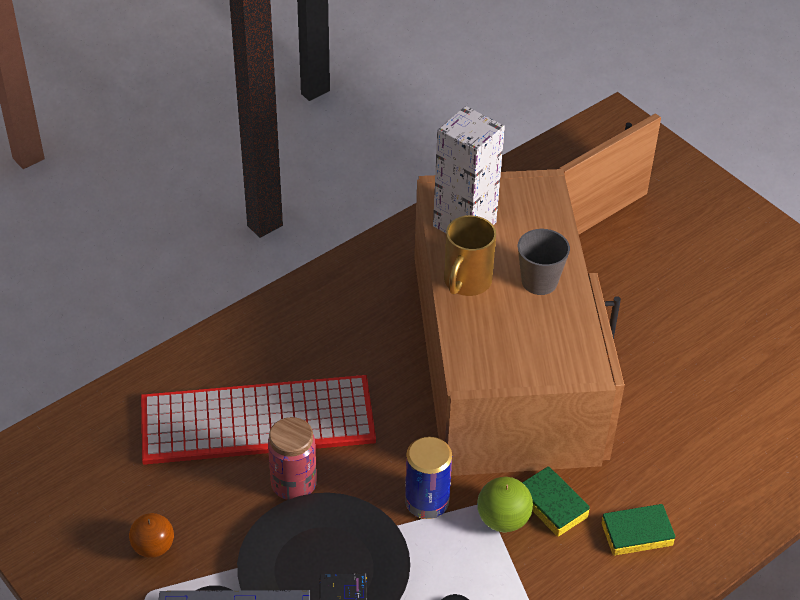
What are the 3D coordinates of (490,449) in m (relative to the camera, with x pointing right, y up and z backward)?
(0.135, -0.224, -2.299)

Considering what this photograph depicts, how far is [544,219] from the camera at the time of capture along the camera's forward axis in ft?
8.067

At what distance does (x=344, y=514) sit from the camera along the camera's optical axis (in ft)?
7.457

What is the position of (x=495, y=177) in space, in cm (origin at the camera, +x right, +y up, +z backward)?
(14.7, 18.9, -236.5)

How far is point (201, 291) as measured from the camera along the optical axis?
350.9 cm

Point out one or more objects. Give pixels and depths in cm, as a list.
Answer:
- jar (292, 458): 222.5 cm
- keyboard (252, 418): 238.7 cm

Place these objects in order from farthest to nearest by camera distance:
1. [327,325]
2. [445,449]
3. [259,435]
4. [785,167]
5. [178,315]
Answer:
1. [785,167]
2. [178,315]
3. [327,325]
4. [259,435]
5. [445,449]

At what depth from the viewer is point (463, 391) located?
2215mm

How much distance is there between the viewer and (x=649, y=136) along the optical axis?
2648mm

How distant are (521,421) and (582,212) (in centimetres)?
53.5

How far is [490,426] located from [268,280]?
1370mm

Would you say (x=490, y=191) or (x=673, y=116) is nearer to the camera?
(x=490, y=191)

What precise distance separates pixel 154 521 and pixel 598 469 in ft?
2.215

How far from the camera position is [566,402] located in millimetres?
2232

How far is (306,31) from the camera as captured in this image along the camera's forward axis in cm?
380.0

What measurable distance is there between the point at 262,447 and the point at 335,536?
0.194 metres

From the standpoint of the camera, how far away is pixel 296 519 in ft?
7.435
